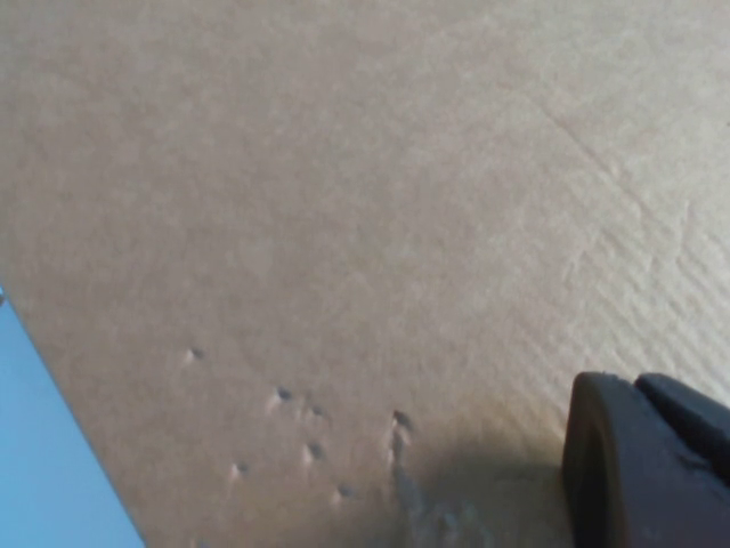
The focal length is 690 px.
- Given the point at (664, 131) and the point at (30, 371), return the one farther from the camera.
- I think the point at (664, 131).
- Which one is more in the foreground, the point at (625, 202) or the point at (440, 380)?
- The point at (440, 380) is the nearer one.
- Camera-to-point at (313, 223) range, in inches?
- Estimated at 5.6 inches.
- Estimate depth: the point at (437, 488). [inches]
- It's roughly 4.7 inches from the lens.
